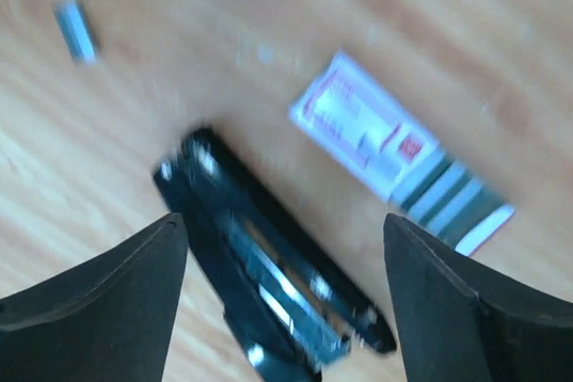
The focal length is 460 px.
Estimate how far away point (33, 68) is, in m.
0.240
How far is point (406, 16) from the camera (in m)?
0.226
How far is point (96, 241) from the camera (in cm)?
25.9
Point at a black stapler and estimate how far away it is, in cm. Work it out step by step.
Pixel: (298, 308)
Edges: (157, 168), (336, 360)
Size in the image = √((336 - 157)² + (360 - 168)²) = 262 px
Physical size ≈ 13.6 cm
Distance from the camera = focal length · physical size / size in the image = 460 · 13.6 / 262 = 23.9 cm
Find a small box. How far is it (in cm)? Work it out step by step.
Pixel: (348, 114)
Edges: (314, 82), (485, 240)
Size in the image = √((485 - 314)² + (240 - 82)²) = 233 px
Physical size ≈ 12.0 cm
Distance from the camera = focal length · physical size / size in the image = 460 · 12.0 / 233 = 23.7 cm
